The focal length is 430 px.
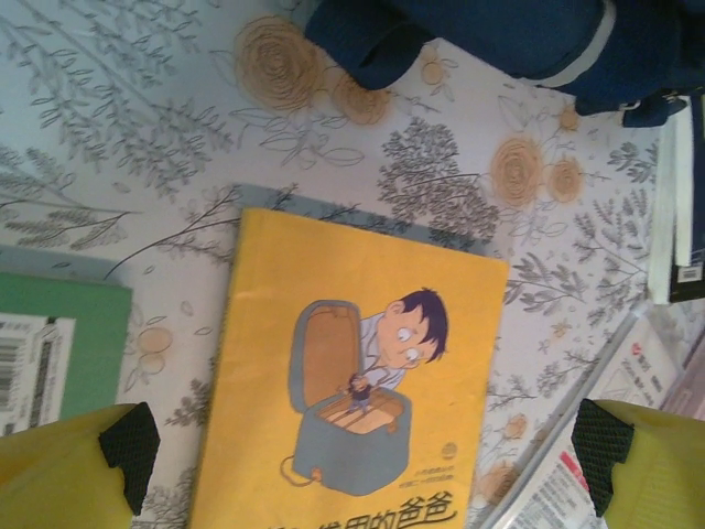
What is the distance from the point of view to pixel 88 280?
0.165 meters

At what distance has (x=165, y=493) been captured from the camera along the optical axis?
0.187 meters

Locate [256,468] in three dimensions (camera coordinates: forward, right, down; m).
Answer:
(0.190, -0.045, 0.091)

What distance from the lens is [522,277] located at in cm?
26.3

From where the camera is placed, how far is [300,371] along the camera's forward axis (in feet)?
0.634

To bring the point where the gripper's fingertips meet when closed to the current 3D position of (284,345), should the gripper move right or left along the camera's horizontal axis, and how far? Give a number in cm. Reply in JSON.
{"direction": "left", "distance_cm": 3.3}

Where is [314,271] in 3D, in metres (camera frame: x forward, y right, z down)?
(0.190, -0.018, 0.003)

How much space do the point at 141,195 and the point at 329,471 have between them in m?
0.150

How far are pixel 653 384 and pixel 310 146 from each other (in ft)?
1.043

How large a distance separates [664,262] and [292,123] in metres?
0.282

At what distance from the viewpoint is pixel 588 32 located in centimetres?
16.8

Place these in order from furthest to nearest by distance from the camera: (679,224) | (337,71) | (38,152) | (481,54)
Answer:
(679,224) > (337,71) > (481,54) > (38,152)

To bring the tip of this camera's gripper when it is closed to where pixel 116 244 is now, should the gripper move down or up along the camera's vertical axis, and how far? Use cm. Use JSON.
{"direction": "up", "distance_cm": 4.3}

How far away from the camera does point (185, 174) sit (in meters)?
0.176

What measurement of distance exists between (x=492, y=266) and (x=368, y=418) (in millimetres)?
102

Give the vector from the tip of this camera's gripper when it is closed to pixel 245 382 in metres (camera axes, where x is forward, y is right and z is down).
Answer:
(0.090, -0.049, 0.016)

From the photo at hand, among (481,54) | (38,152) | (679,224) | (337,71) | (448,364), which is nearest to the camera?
(38,152)

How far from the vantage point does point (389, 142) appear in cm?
21.4

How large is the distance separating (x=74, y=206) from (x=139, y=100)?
0.048 meters

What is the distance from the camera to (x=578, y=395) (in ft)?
0.968

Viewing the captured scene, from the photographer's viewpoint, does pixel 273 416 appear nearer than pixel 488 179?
Yes

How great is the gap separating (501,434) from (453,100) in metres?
0.204

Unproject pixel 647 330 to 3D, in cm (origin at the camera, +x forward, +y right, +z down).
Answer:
(31.8, 21.7, 4.8)

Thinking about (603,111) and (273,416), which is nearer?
(273,416)

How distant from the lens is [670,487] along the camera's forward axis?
66mm

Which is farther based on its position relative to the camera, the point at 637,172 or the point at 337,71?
the point at 637,172

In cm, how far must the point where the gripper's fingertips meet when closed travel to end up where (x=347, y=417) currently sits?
11.9
